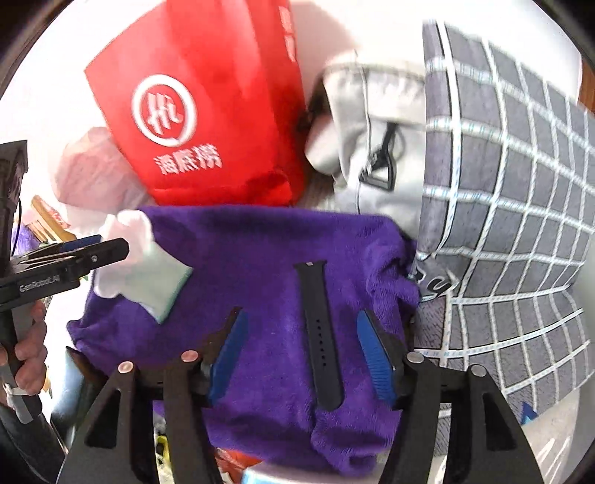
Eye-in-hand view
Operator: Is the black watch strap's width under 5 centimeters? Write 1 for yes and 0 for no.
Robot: 1
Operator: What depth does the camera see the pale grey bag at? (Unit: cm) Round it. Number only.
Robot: 18
